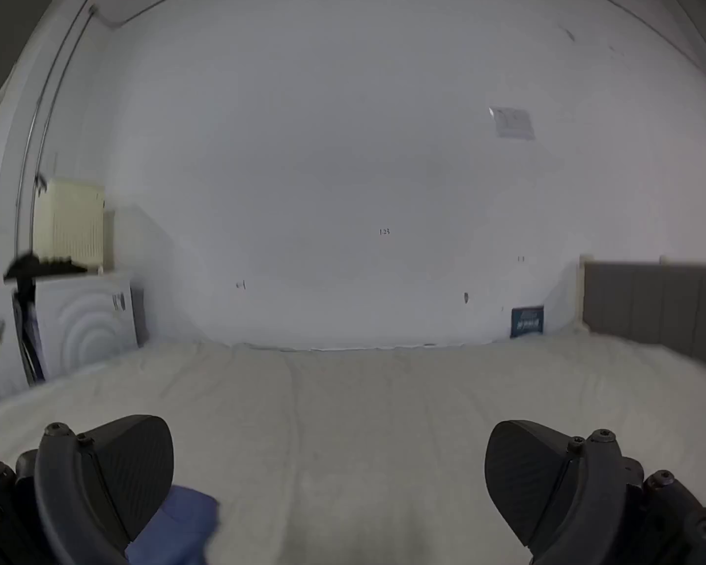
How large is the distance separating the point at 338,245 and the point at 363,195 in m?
0.23

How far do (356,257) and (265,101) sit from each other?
876mm

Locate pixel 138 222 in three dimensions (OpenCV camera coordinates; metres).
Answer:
(-1.164, -0.333, 1.209)

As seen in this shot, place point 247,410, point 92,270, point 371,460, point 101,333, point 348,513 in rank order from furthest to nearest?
point 92,270
point 101,333
point 247,410
point 371,460
point 348,513

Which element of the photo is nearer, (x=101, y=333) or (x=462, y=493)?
(x=462, y=493)

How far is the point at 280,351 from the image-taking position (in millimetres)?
1022

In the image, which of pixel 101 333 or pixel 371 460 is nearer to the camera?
pixel 371 460

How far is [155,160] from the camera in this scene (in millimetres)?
1176

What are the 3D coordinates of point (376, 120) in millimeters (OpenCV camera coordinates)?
(111, -710, 1099)

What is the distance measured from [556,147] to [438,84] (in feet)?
2.15

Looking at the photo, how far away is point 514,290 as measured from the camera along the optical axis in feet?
3.66

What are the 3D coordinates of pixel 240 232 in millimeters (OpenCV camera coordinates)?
(-504, -227, 1172)

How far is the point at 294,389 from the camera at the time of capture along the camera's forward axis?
2.238ft

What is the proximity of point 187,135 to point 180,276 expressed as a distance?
74.3 centimetres

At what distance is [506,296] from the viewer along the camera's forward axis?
1.12 metres

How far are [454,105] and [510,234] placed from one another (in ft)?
2.09

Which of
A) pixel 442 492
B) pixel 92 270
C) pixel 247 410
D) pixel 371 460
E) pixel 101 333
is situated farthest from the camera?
pixel 92 270

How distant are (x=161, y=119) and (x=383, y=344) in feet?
5.54

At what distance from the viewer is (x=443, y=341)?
1144mm

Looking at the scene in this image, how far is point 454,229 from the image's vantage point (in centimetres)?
111.6

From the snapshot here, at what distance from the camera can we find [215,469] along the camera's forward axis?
349mm

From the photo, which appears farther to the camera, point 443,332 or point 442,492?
point 443,332

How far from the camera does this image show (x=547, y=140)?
3.450 feet
